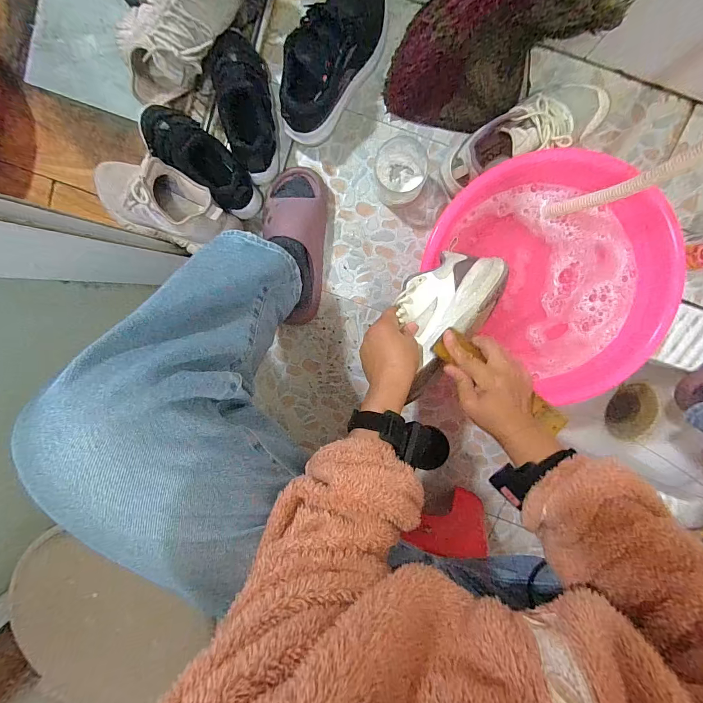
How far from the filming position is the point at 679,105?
0.58 meters

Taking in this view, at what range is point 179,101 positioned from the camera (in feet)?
2.07

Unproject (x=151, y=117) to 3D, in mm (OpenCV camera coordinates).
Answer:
(-311, -365, 563)

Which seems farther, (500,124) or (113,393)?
(500,124)

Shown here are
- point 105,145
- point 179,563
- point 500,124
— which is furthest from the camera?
point 105,145

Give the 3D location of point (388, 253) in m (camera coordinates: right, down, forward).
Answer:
(0.067, -0.176, 0.650)

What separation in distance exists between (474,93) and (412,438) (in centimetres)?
54.0

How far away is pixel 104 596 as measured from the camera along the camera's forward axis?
1.393 ft

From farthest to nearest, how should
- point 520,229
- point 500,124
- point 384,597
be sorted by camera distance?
point 520,229, point 500,124, point 384,597

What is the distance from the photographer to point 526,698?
0.645 feet

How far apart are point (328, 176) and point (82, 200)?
0.46 metres

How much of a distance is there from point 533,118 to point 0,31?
90.5cm

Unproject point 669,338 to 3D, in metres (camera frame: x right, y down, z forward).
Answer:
(0.571, -0.024, 0.651)

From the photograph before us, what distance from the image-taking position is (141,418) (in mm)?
262

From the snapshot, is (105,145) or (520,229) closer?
(520,229)

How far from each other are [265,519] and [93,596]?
27.8 centimetres

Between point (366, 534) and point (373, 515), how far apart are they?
0.053ft

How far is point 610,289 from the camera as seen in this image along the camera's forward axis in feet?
1.88

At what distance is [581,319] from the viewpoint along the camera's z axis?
22.95 inches

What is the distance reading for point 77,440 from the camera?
240mm

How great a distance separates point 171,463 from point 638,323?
645mm

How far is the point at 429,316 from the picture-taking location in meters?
0.49
